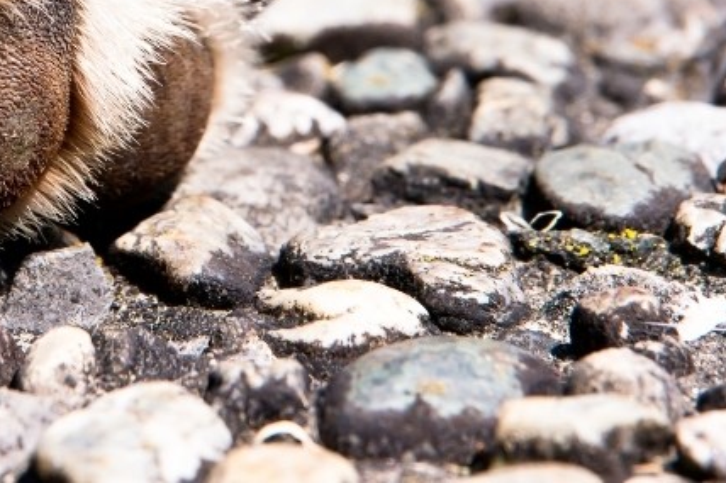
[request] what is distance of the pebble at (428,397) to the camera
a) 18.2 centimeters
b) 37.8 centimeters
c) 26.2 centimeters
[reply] a
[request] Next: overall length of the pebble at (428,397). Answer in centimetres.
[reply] 1.8 centimeters.
